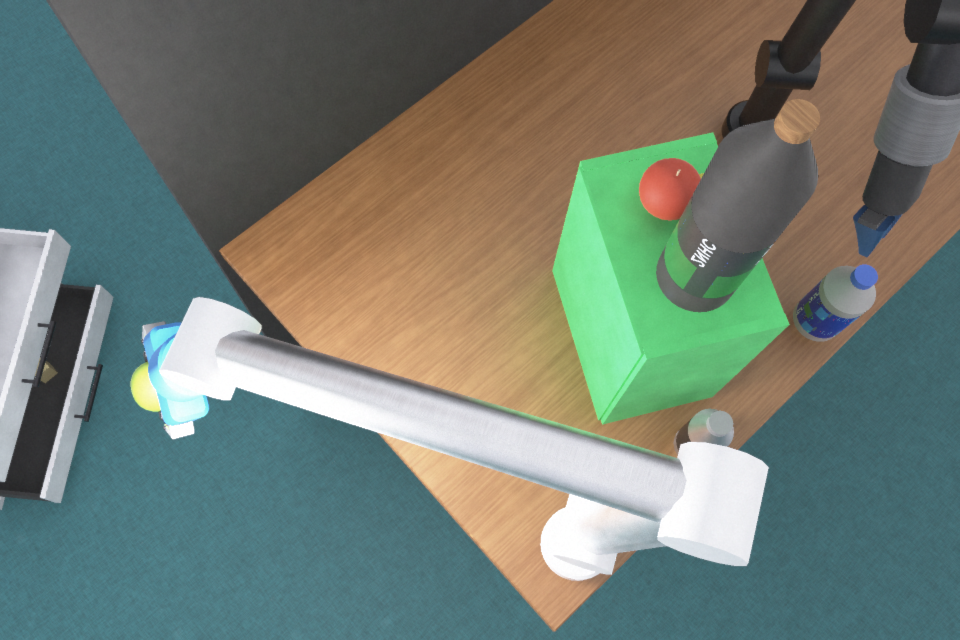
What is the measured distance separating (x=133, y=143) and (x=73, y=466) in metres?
0.890

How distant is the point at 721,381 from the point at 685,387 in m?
0.057

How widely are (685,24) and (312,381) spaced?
986 millimetres

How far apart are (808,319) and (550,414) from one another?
0.386 meters

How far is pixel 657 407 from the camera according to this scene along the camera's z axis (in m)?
1.191

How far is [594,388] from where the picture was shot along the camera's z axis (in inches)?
46.69

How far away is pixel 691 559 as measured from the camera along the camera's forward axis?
6.726 feet

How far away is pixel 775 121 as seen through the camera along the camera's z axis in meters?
0.676

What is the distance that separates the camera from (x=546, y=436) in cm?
71.3

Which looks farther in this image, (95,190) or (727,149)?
(95,190)

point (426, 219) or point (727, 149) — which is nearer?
point (727, 149)

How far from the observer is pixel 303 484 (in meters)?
2.089

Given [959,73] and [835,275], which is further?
[835,275]

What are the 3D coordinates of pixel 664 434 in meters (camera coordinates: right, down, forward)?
(0.255, 0.158, 1.203)

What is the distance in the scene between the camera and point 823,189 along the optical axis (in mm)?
1340

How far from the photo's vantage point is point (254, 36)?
3.256 ft

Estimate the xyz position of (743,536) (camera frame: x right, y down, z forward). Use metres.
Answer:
(0.198, 0.162, 0.654)
